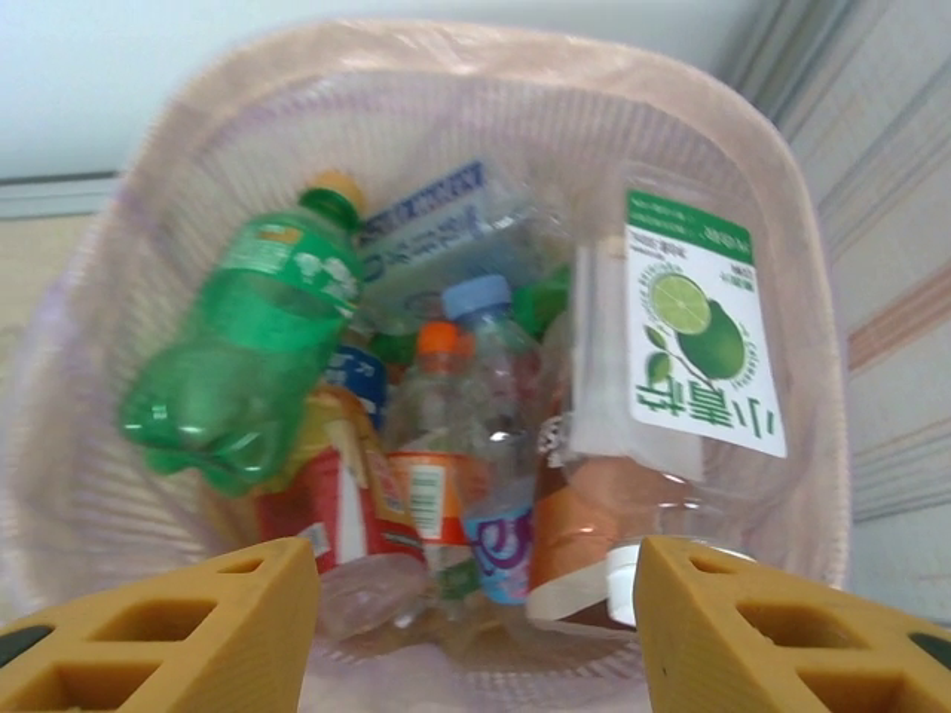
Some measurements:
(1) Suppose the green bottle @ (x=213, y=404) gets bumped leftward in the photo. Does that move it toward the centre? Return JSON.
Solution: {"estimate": "no"}
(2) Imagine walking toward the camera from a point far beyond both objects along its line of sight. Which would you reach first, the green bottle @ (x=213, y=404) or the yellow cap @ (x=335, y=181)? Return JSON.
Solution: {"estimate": "the yellow cap"}
